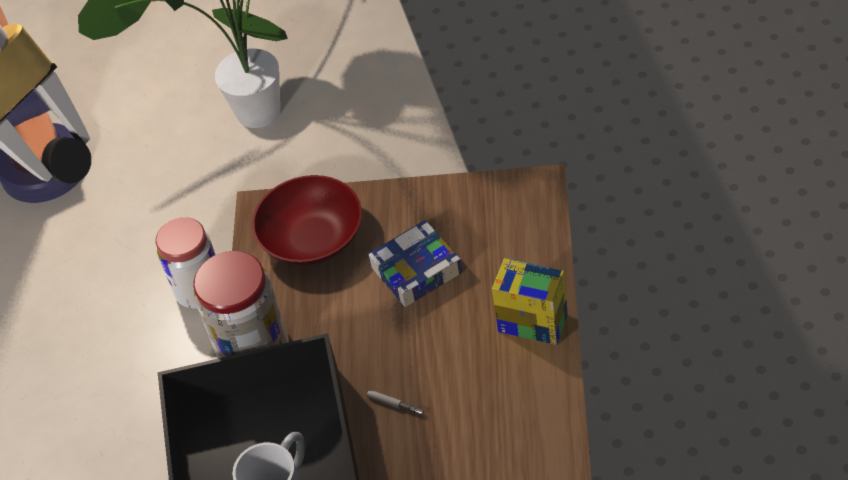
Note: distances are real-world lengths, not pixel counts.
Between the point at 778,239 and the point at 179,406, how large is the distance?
5.017 feet

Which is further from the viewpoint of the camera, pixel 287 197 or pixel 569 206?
pixel 569 206

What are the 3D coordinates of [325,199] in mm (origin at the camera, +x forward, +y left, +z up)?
(2026, 126, 52)

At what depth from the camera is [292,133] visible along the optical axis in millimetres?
2125

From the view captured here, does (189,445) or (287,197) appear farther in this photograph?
(287,197)

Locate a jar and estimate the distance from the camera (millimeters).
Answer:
[183,255], 1876 millimeters

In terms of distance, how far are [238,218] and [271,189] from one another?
6.0 cm

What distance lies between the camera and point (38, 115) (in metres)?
2.025

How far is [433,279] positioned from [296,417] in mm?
238

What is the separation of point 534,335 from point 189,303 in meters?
0.428

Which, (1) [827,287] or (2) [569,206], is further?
(2) [569,206]

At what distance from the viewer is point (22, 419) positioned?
1889 millimetres

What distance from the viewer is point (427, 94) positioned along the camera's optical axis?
214.0cm

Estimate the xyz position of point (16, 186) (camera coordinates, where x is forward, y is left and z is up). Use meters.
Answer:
(2.079, 0.535, 0.070)

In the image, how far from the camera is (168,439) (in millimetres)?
1756

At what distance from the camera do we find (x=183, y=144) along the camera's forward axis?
7.008 feet

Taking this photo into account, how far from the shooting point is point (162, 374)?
1812 millimetres

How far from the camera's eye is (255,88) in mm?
2076
